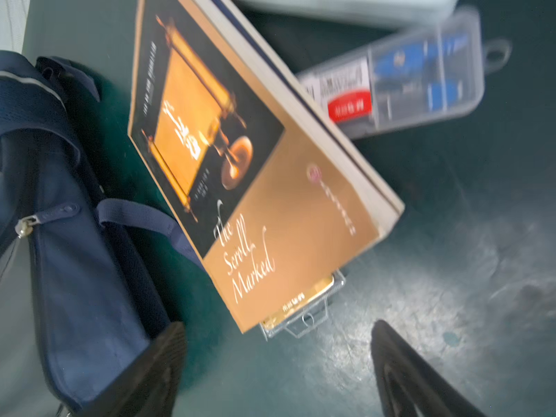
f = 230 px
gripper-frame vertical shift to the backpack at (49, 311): 8.0 centimetres down.
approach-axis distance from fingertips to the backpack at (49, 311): 8.1 centimetres.
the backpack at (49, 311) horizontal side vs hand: Left.
